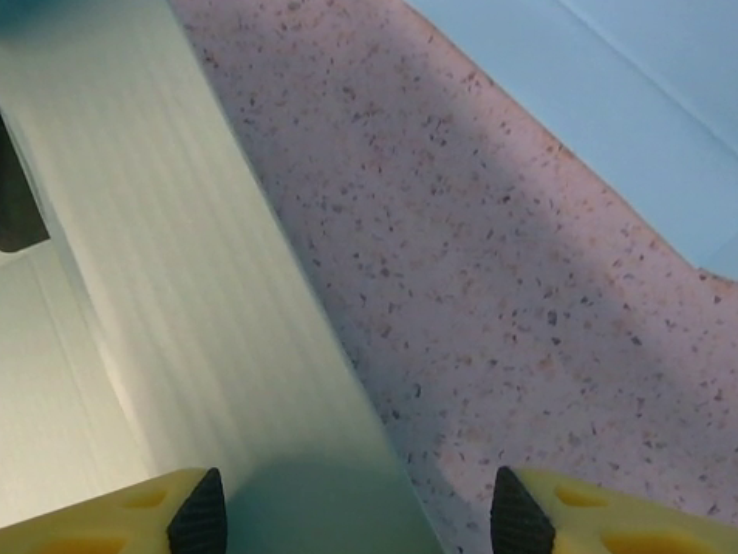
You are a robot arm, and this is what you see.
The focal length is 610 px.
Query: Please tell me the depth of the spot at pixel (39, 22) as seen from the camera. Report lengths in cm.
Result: 11.9 cm
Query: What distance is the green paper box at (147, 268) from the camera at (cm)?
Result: 10.9 cm
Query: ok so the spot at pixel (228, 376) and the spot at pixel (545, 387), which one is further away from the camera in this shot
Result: the spot at pixel (545, 387)
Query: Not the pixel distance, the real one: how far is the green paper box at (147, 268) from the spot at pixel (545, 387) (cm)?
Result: 14.1 cm
